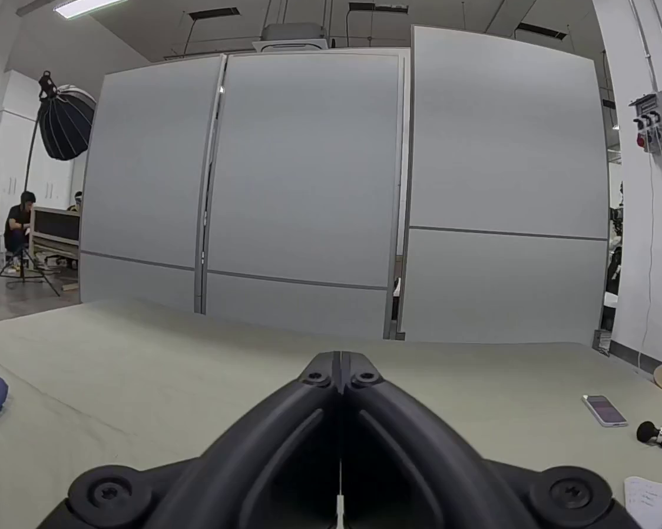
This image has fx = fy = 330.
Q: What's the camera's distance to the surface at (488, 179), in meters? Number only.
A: 1.51
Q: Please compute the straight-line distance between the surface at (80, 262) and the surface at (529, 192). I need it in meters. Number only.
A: 2.72
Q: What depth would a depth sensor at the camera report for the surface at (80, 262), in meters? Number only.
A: 1.83
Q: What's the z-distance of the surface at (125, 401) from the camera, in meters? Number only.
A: 0.60
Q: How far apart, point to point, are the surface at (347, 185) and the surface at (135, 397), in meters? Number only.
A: 1.29
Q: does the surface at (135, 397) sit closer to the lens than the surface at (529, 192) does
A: yes
